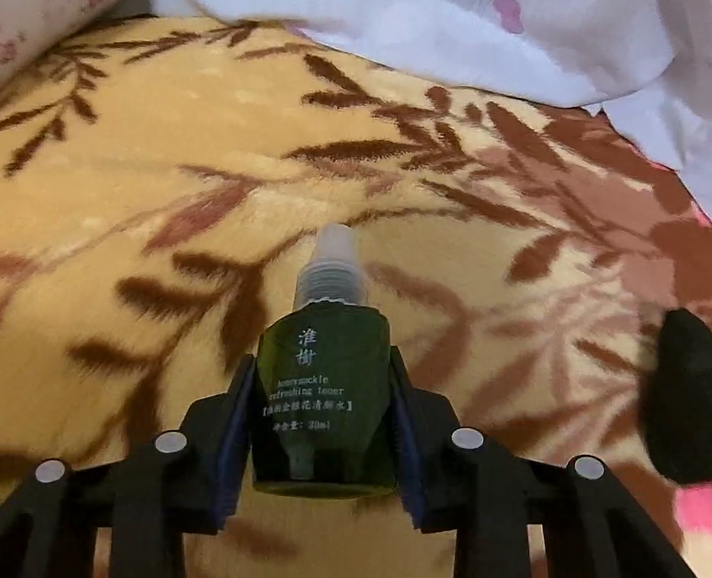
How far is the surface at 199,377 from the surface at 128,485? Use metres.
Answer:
0.092 metres
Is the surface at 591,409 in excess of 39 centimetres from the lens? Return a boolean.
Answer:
false
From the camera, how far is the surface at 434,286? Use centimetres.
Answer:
19.2 centimetres
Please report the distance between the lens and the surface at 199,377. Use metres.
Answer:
0.153 metres
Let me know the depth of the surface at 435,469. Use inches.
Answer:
3.0 inches
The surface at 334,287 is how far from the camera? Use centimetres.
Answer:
11.9 centimetres
